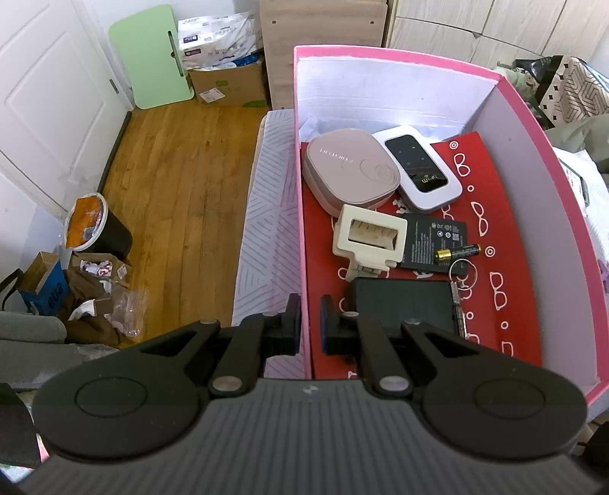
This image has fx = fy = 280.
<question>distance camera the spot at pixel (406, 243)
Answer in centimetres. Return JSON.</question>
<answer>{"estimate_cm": 22.0}</answer>
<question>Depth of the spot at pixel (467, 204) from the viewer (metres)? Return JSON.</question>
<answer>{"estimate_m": 0.234}</answer>
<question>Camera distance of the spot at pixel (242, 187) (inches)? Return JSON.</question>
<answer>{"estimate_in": 43.7}</answer>
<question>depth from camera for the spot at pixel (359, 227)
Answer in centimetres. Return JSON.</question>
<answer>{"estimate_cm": 20.3}</answer>
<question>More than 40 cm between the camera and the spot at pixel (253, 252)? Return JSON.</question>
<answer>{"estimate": false}</answer>
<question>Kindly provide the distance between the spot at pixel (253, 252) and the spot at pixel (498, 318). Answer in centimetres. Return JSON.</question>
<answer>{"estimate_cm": 21.3}</answer>
